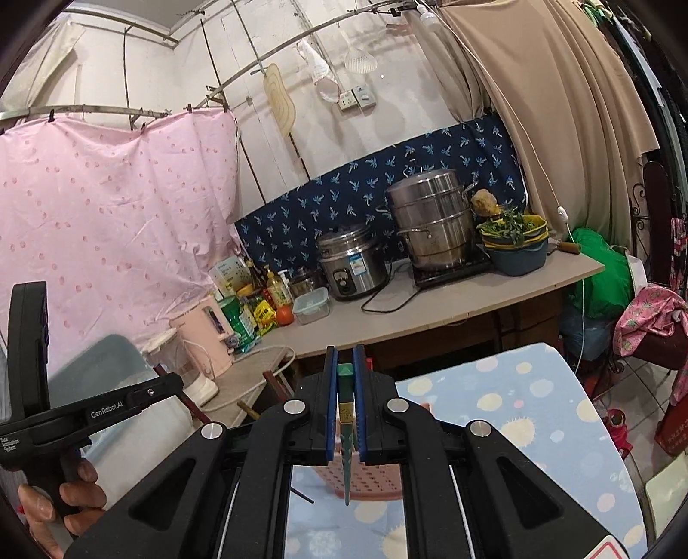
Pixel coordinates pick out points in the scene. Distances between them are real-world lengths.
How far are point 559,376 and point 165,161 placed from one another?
1.531 meters

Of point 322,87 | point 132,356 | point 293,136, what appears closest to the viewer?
point 132,356

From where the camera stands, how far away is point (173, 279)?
882 mm

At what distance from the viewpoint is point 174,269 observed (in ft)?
2.957

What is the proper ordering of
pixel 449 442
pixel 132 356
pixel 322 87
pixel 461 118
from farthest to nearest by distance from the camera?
pixel 461 118
pixel 322 87
pixel 132 356
pixel 449 442

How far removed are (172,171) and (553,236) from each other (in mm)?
1671

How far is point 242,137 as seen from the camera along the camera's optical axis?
4.081 feet

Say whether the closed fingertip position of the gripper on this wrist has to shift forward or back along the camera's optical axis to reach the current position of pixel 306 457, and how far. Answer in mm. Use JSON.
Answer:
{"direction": "back", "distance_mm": 67}

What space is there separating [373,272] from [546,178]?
85.3cm

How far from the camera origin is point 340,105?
107.9 centimetres

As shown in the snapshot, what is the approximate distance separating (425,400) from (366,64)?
1.348 meters

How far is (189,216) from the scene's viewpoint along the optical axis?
1035mm

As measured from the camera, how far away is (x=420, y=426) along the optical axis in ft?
0.205

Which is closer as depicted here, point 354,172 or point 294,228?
point 354,172

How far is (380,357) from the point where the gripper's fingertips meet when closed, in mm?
785

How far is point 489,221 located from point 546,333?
1.516 feet

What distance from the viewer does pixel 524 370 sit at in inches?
16.61

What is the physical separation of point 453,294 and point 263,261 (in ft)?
3.324

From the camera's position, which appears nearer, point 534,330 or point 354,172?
point 534,330

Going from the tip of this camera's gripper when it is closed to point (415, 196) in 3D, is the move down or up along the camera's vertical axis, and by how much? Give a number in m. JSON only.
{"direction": "up", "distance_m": 0.323}

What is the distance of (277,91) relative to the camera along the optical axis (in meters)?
0.913

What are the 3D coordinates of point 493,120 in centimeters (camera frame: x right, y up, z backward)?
(66.0, 75.5, -87.9)

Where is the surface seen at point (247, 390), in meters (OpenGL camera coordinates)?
(-0.267, -0.274, -0.652)

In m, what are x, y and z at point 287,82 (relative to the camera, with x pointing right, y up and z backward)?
(-0.316, 1.107, -1.090)

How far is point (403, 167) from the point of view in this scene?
42.39 inches

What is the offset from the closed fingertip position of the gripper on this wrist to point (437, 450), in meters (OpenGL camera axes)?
(0.021, -0.003, 0.076)
